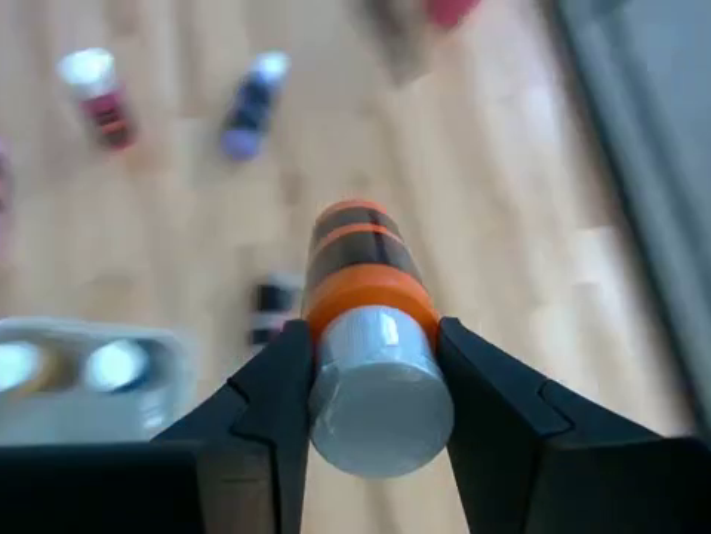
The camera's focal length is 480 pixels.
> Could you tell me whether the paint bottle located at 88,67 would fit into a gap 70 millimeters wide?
yes
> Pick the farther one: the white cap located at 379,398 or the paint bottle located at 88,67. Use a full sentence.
Given the white cap located at 379,398 and the paint bottle located at 88,67, the farther one from the lens is the paint bottle.
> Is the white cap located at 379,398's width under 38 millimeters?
yes
